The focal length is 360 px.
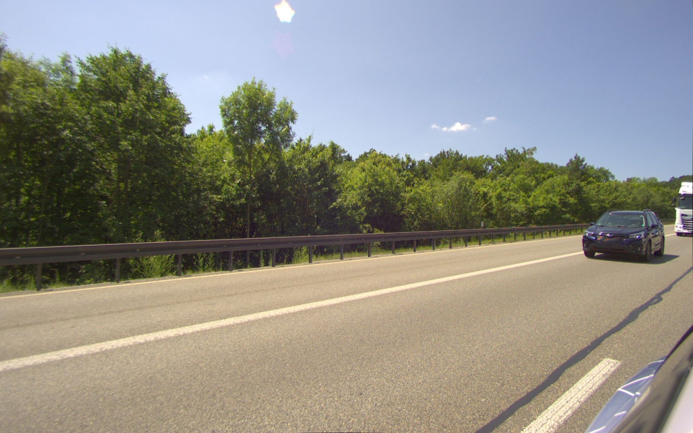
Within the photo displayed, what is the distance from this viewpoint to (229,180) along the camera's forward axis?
61.4ft

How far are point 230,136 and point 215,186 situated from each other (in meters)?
2.79

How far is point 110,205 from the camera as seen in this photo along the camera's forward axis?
16380mm

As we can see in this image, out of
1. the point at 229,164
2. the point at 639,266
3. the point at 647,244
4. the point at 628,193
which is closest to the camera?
the point at 639,266

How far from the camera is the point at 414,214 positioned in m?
22.4

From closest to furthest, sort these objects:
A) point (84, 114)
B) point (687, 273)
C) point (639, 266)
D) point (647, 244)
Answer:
point (687, 273) → point (639, 266) → point (647, 244) → point (84, 114)

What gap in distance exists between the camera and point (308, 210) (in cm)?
2052

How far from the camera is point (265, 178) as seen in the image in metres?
19.5

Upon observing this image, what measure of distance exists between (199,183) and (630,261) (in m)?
17.2

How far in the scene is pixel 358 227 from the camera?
1971 centimetres

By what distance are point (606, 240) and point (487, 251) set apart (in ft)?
12.7

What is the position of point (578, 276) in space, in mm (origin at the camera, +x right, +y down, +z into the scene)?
(5755, 1501, 8698)

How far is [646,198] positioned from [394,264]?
8108 cm

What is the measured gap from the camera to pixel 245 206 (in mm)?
18391

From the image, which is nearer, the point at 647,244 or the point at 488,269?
the point at 488,269

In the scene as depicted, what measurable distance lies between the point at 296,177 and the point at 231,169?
11.1ft

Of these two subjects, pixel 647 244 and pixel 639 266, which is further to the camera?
pixel 647 244

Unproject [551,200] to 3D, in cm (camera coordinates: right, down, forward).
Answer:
(2160, -122, 3696)

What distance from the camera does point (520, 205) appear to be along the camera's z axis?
36.9 metres

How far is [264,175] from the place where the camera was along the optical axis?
1899 centimetres

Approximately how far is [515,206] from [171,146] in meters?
32.3

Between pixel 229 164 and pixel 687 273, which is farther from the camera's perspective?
pixel 229 164

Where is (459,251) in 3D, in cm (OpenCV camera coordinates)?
(465, 148, 1418)
